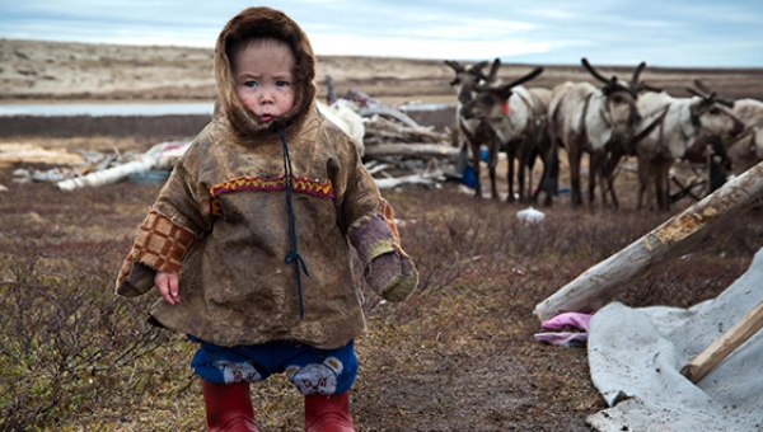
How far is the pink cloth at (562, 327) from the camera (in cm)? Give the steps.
Edge pixels: (534, 334), (587, 340)
Actual size: about 34.6 cm
Size in pixels = sqrt((587 - 534)^2 + (340 - 334)^2) = 53 px
Focal length: about 870 px
Distance = focal length * actual size / size in pixels = 870 * 34.6 / 53 = 568.0 cm
